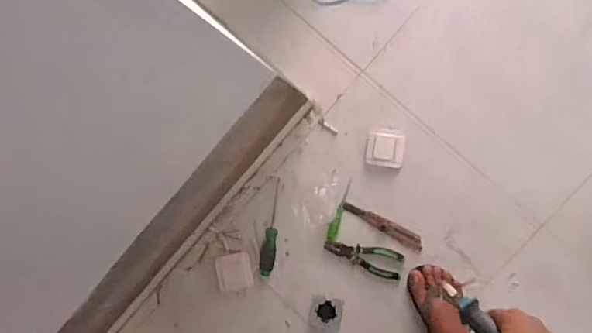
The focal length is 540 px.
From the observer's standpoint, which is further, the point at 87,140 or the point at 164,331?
the point at 164,331

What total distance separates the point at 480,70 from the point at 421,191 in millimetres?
308

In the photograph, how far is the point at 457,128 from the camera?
122.9 cm

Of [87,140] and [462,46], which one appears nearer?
[87,140]

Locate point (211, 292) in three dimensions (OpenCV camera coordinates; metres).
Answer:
(-0.203, 0.304, 1.300)

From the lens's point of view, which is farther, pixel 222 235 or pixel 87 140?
pixel 222 235

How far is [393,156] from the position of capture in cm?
122.8

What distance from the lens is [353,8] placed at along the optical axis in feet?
4.042

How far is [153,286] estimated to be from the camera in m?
1.299

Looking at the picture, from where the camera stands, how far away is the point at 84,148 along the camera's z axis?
666mm

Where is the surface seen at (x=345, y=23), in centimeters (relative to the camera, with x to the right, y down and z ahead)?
(11.4, -32.6, 122.9)

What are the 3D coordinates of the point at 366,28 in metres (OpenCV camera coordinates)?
(0.162, -0.315, 1.227)

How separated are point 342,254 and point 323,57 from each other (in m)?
0.458

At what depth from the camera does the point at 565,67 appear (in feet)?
4.035

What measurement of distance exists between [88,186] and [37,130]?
0.128 metres

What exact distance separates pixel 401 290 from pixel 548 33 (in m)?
0.675

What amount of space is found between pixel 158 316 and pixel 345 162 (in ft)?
1.945

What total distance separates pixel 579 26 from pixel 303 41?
0.629m

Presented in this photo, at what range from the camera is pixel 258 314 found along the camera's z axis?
4.239ft

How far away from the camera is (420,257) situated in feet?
4.001

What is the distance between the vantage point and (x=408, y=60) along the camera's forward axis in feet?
4.030
